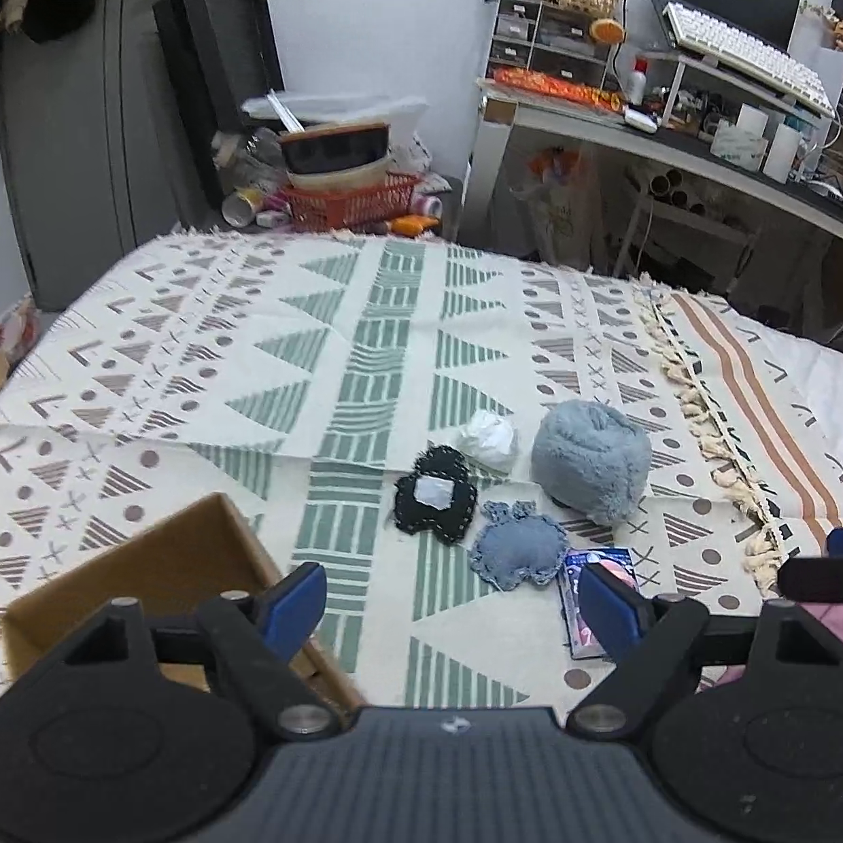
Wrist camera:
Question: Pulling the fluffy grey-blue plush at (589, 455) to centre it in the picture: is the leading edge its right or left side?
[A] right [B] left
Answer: [B] left

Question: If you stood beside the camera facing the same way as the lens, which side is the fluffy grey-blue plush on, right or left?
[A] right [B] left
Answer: [A] right

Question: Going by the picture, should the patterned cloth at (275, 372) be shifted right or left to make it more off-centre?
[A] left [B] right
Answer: [A] left

